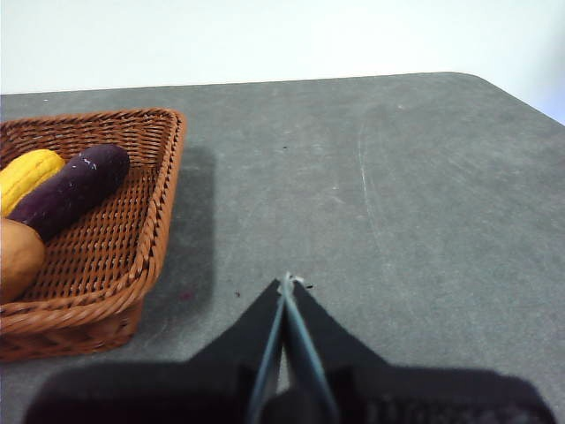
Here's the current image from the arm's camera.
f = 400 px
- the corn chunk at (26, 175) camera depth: 0.34 metres
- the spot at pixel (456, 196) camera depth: 0.39 metres
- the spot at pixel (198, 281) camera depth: 0.30 metres
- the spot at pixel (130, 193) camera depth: 0.38 metres
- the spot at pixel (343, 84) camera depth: 0.69 metres
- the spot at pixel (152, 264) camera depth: 0.22 metres
